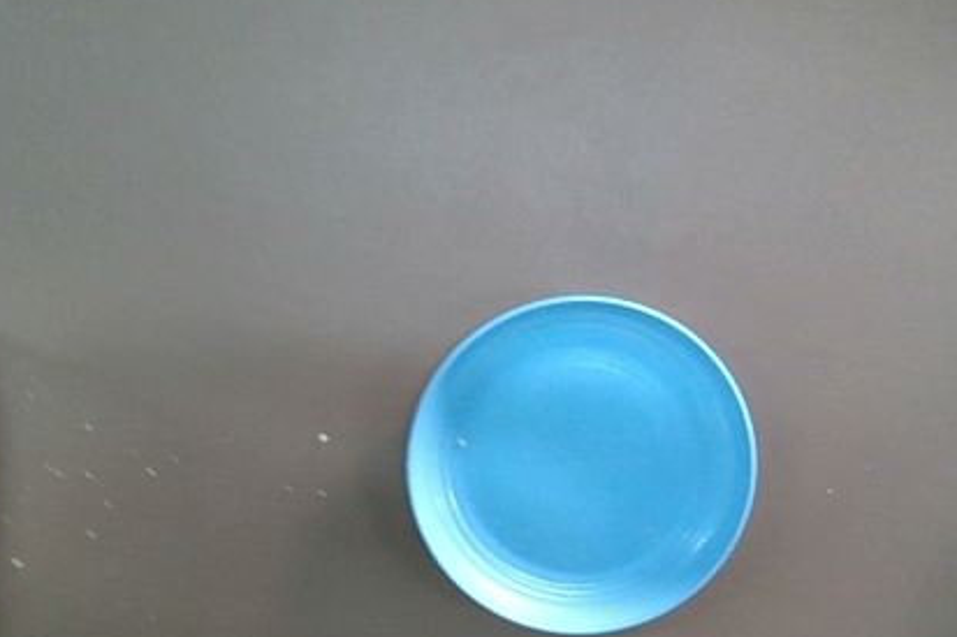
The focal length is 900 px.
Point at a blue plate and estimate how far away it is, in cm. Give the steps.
Pixel: (585, 441)
Endpoints: (408, 465), (756, 465)
Size in pixels = 756 - 408 = 348 px
Physical size ≈ 19.8 cm
Distance = focal length · physical size / size in pixels = 900 · 19.8 / 348 = 51.2 cm
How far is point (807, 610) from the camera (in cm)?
56.2
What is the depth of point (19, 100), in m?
0.48
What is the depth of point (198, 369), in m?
0.51
